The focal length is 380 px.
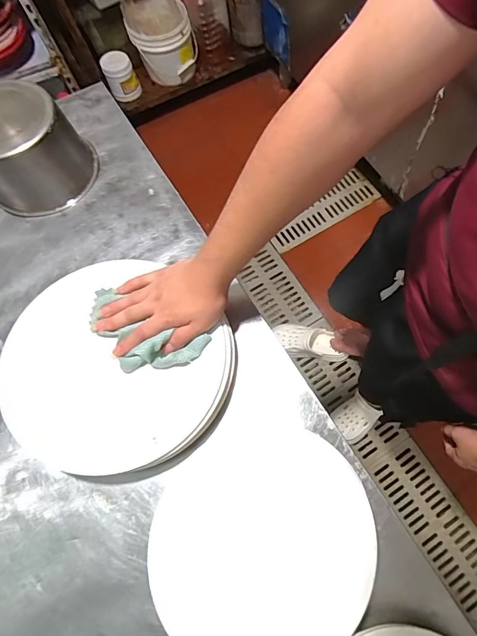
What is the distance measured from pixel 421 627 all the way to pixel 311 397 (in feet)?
0.901

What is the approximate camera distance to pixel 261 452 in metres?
0.497

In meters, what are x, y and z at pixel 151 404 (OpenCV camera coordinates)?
(-0.102, 0.109, 0.501)

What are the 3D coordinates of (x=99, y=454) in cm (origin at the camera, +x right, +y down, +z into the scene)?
(-15.7, 16.1, 47.6)

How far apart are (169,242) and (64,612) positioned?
486mm

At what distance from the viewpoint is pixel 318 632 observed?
39.4 cm

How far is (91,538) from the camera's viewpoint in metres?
0.488

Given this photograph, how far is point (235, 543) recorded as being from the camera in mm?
453

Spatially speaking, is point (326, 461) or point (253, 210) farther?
point (326, 461)

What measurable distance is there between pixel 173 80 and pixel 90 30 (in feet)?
1.176

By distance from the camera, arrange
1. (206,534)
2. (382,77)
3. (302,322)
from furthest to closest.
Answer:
1. (302,322)
2. (206,534)
3. (382,77)

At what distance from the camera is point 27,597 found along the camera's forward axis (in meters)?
0.471

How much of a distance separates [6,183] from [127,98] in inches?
52.77

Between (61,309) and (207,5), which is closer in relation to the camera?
(61,309)

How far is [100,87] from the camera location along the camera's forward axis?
2.506 ft

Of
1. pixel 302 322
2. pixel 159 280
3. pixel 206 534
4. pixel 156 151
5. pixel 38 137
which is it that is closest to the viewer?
pixel 206 534

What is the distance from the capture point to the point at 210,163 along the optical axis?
2.037m

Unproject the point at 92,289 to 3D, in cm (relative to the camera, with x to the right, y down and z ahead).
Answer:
(-19.3, -3.9, 56.1)

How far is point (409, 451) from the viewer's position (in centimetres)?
122.2

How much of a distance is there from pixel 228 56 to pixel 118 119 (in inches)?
52.04

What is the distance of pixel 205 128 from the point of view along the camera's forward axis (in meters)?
1.915

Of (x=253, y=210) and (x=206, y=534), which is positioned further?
(x=206, y=534)

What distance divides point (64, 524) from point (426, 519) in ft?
3.666
